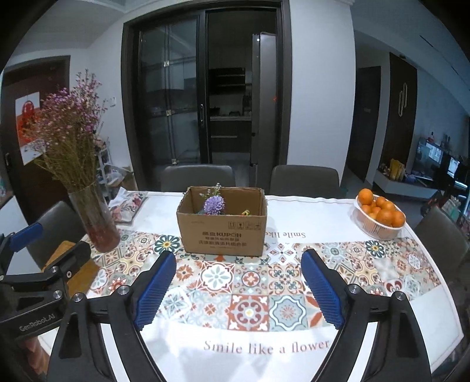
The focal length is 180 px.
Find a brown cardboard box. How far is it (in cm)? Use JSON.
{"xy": [231, 234], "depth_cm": 46.7}
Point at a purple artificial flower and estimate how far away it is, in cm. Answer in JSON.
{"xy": [214, 204], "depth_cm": 48.6}
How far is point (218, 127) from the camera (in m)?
3.26
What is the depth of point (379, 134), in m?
2.04
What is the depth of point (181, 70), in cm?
125.4
